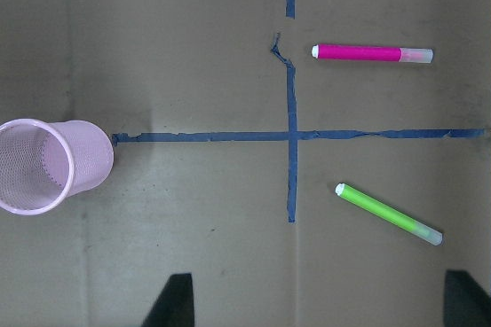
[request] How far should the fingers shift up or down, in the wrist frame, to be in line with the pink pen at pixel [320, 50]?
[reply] Roughly 12.2 cm up.
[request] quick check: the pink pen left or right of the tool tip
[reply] Right, judging by the image.
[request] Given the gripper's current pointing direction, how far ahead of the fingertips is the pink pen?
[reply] 31.1 cm more.
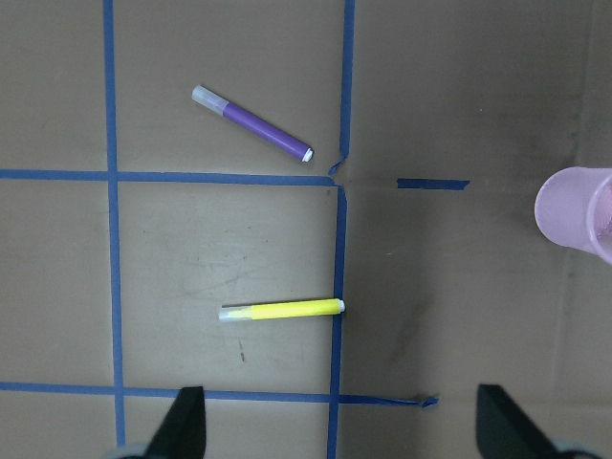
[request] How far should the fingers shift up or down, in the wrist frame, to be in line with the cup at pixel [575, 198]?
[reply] Roughly 6.2 cm up.
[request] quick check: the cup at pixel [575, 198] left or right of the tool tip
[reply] Right, judging by the image.
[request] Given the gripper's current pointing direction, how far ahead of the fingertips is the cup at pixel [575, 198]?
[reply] 23.1 cm more.
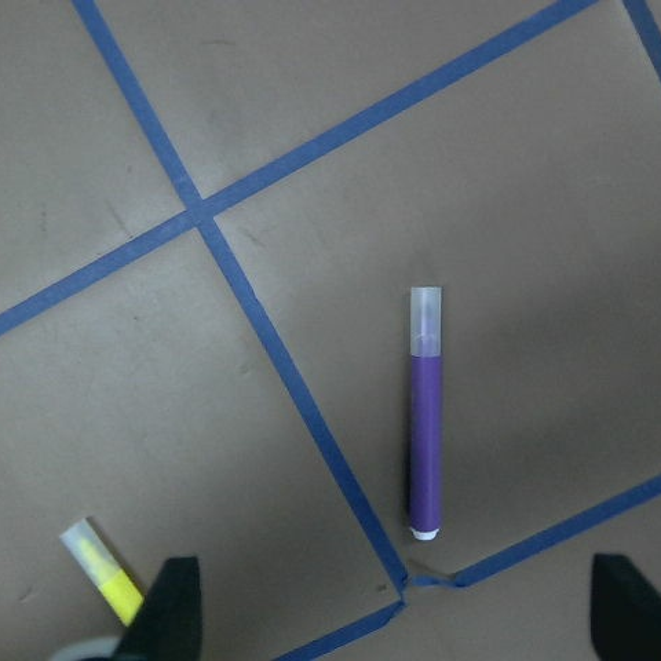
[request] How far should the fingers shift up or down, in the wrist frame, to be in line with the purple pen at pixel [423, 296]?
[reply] Roughly 6.0 cm up.
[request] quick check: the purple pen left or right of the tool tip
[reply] Right, judging by the image.
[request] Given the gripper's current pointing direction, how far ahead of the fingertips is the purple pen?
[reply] 14.9 cm more.
